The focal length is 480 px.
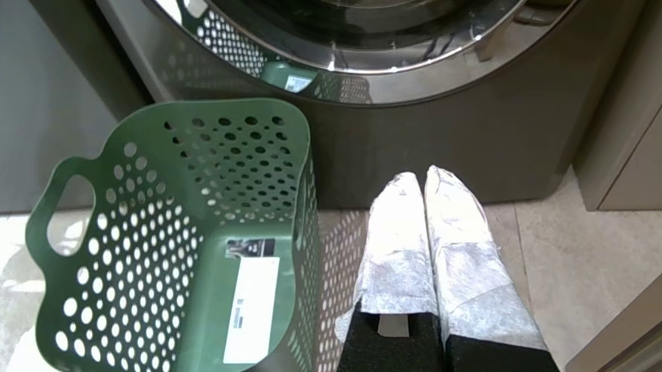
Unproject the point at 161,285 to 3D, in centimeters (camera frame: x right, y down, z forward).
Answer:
(-26.1, 15.5, 77.0)

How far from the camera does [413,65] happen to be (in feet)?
1.975

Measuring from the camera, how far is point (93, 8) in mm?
678

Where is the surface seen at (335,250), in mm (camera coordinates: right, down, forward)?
(10, 120, 891)

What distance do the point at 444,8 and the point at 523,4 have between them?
9.3cm

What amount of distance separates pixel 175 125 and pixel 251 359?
0.386m

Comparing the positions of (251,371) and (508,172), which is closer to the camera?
(251,371)

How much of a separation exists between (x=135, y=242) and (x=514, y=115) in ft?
1.901

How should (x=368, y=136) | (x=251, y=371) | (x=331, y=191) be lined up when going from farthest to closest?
(x=331, y=191), (x=368, y=136), (x=251, y=371)

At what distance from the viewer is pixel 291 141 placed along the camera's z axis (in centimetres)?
73.2

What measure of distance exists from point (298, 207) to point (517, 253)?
0.446m

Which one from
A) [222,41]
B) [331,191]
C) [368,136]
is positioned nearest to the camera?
[222,41]

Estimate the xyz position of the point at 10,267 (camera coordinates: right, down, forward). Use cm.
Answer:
(-60.1, 15.6, 96.1)

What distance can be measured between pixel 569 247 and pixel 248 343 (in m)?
0.583

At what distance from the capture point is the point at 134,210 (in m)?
0.719

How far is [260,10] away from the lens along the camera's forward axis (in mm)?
582

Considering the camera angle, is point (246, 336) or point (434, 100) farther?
point (246, 336)

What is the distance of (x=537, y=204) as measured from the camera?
871 mm

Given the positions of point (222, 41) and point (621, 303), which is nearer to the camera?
point (222, 41)

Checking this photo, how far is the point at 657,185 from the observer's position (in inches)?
29.98

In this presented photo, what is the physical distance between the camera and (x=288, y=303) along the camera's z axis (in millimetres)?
830

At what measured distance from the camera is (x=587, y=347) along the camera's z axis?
24.17 inches

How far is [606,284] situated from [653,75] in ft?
1.177
